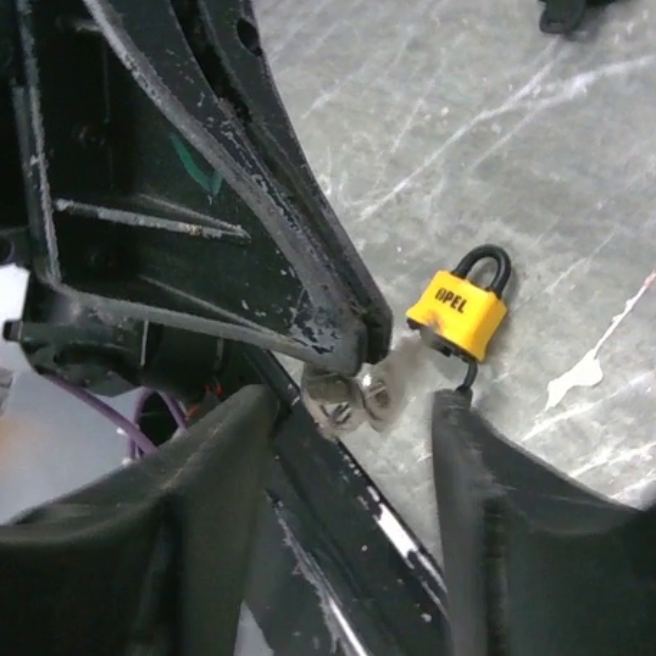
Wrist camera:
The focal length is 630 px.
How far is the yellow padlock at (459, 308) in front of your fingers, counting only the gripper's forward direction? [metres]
Around 0.146 m
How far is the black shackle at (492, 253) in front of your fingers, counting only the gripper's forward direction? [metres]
Around 0.179 m
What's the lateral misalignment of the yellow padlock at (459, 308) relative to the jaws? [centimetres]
Right by 5.1 cm
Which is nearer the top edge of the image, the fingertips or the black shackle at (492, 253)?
The black shackle at (492, 253)
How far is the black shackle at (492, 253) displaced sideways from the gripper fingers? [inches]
Right by 2.8 in
